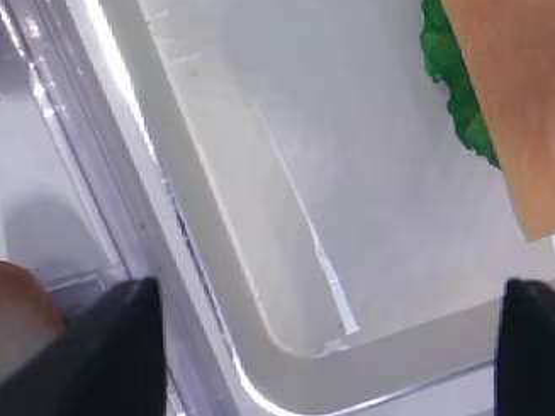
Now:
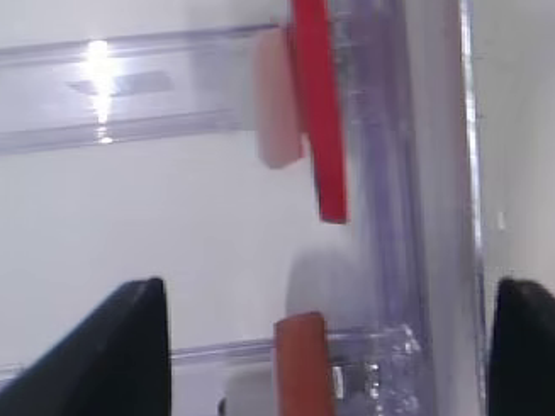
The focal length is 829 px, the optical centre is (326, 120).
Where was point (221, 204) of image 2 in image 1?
out of view
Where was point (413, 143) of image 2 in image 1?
[83, 64]
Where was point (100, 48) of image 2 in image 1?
out of view
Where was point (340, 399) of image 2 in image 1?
hidden
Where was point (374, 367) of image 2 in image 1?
hidden
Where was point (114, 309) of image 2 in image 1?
on the gripper
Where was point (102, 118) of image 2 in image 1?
out of view
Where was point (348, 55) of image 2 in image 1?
out of view
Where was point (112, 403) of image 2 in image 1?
on the gripper
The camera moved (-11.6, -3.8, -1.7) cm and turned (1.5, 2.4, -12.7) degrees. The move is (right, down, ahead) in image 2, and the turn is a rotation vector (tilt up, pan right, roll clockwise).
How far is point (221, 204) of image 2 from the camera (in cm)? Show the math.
Match in image 1: out of view, so can't triangulate
Depth ~ 29.2 cm
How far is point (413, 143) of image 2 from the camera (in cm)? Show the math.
Match in image 1: (83, 64)
Lens distortion: small
With the camera's turn undone = (83, 64) rotated by (-1.5, -2.4, 12.7) degrees = (62, 29)
Disparity in x = 62 - 413 = -351 px
Pixels from centre = 62 - 326 = -264 px
Depth = (focal length * move right - pixels from centre * move ahead) / disparity = (829 * (-11.6) - (-264) * (-1.7)) / (-351) = (-9616.4 - 448.8) / (-351) = -10065.2 / (-351) = 28.7 cm
